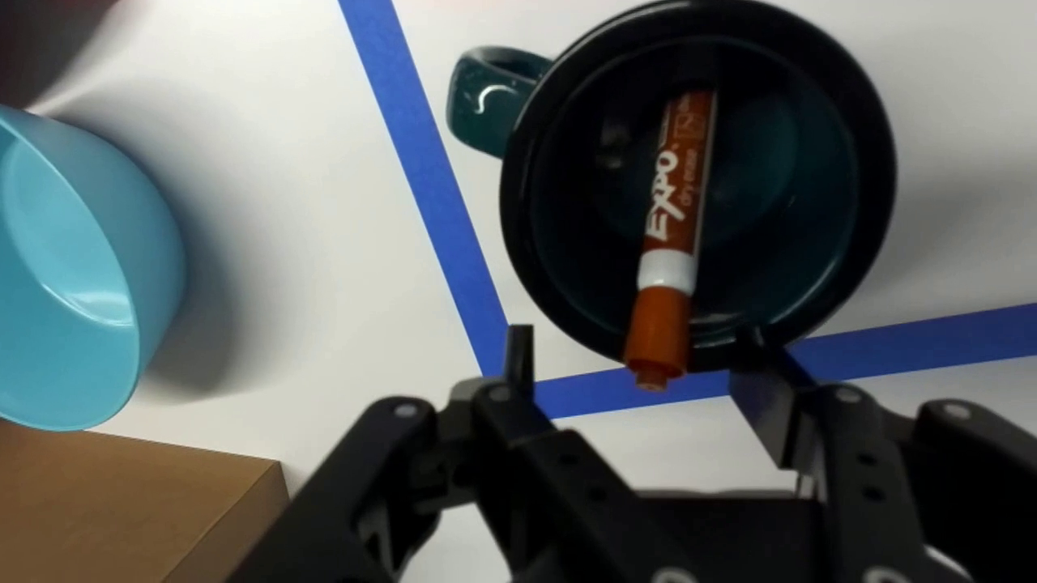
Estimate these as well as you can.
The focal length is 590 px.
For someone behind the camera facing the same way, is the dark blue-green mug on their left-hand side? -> No
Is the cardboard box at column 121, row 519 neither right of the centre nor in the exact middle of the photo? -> Yes
